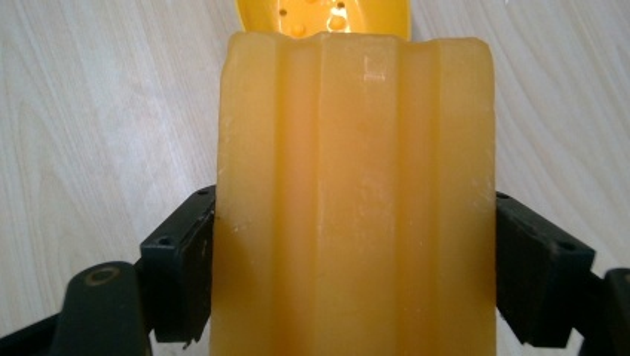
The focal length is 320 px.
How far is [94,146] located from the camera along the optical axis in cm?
18.8

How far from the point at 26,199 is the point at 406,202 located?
21.5cm

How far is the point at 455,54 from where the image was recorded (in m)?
0.078

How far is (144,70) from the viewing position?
0.635ft

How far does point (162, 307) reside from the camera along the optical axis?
0.214 ft

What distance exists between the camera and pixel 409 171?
0.250 ft

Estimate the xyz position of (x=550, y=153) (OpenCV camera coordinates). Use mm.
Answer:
(146, -15, 198)

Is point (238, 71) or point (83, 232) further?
point (83, 232)

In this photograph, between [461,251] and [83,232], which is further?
[83,232]

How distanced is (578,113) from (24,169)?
334mm

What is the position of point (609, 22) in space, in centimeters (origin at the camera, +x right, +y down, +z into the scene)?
(18.8, -9.9, 20.5)

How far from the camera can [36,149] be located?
18.6cm

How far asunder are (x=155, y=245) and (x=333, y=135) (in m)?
0.044

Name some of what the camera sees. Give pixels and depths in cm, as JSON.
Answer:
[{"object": "ribbed orange block", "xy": [355, 200], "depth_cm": 7.5}]

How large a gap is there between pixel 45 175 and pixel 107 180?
3.6 cm

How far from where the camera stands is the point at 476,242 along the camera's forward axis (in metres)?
0.076

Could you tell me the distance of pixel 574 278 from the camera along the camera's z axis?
0.062 m
